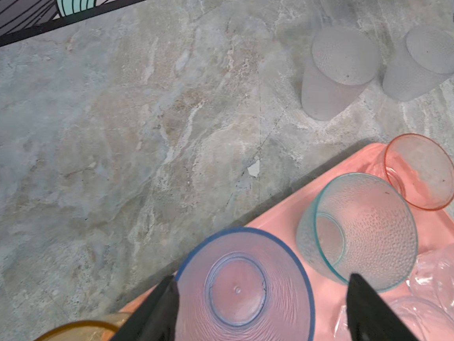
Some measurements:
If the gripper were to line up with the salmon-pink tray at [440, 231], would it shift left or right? right
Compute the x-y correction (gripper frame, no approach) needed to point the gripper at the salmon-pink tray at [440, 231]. 216 mm to the right, then 159 mm down
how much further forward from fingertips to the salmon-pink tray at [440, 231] about 174 mm
